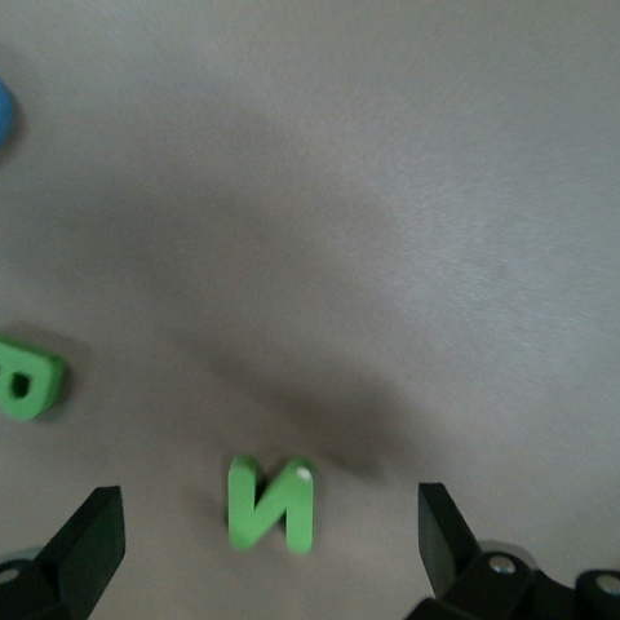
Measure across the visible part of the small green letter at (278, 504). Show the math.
Real span ≈ 2.9 cm
Edges: (229, 503), (313, 506)
Span in the image = √((313 - 229)² + (506 - 503)²) = 84 px
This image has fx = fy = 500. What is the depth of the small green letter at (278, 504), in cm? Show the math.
Distance from the camera = focal length · real span / span in the image = 500 · 2.9 / 84 = 17.3 cm
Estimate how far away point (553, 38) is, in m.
0.149
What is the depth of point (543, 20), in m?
0.148
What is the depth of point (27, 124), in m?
0.162
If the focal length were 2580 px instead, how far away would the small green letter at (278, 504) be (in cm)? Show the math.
Distance from the camera = focal length · real span / span in the image = 2580 · 2.9 / 84 = 89.1 cm
